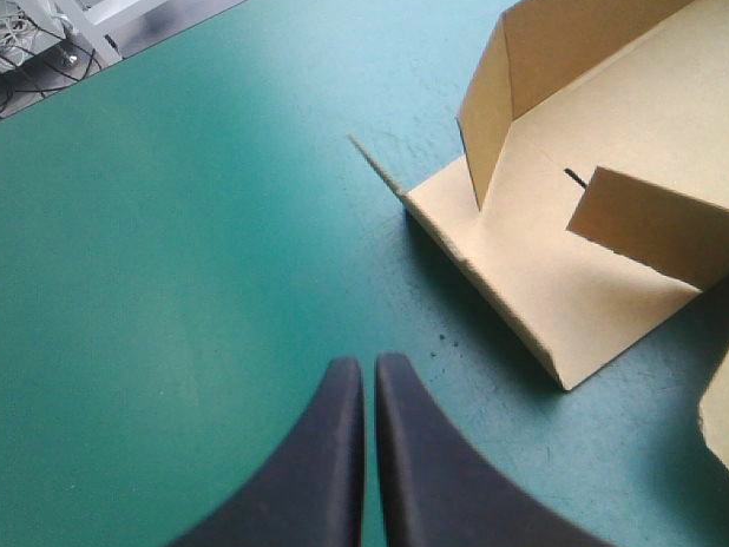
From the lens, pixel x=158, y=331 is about 459mm away.
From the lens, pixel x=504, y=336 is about 392mm away.
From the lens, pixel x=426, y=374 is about 395mm away.
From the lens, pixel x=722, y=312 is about 366mm away.
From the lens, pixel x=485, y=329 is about 397mm away.
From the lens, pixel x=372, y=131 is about 488mm away.
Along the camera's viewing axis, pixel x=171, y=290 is 472mm out.
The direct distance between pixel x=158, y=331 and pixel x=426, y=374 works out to 213mm.
